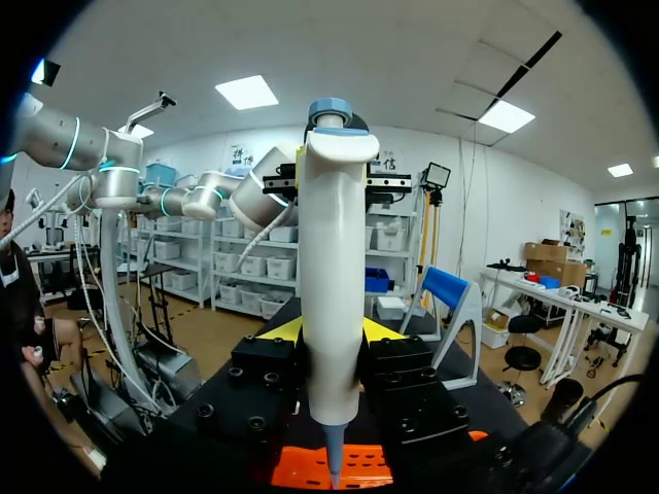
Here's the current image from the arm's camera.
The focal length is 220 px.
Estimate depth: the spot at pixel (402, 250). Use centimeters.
247.1 centimeters
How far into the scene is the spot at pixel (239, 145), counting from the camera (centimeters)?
286.8 centimeters
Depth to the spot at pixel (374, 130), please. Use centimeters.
267.3 centimeters
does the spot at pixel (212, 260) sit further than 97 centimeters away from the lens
yep
